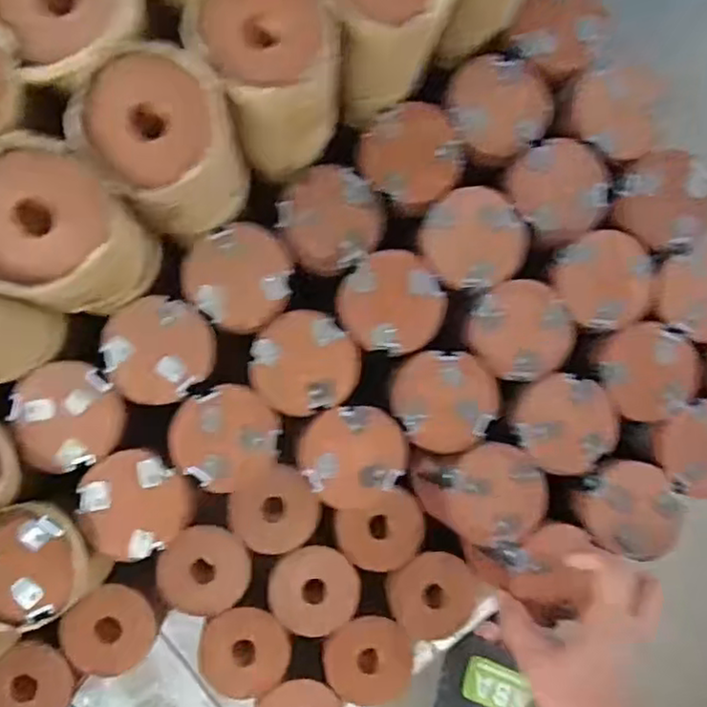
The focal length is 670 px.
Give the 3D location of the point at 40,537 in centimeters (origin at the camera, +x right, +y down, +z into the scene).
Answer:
(-22.0, 13.0, 46.4)

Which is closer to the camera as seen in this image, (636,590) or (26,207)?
(26,207)

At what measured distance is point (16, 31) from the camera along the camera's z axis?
37.8cm

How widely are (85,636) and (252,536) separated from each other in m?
0.16

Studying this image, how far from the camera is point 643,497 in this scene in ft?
1.72

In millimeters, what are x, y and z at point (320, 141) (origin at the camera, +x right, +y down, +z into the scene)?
(-24, -155, 496)

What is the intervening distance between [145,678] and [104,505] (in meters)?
0.28

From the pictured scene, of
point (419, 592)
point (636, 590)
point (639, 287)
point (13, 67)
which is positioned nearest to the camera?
point (13, 67)

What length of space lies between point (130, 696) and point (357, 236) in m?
0.50

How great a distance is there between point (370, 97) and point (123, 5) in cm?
18.6

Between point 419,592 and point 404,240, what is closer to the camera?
point 404,240

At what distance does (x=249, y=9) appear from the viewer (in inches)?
15.85

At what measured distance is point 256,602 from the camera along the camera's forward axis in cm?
57.9

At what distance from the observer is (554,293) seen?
52.5cm

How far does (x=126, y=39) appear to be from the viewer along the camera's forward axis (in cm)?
38.2

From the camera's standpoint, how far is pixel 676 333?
53.2 centimetres

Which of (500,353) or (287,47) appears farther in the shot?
(500,353)

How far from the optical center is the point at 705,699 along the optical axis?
3.036ft

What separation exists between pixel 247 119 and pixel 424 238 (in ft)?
0.56

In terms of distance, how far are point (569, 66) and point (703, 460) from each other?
12.79 inches

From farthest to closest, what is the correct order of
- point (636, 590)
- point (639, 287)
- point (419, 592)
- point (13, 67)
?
point (419, 592), point (639, 287), point (636, 590), point (13, 67)

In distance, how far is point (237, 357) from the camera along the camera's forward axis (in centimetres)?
49.2

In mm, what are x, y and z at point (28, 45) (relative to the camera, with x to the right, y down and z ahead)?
(-182, -172, 378)
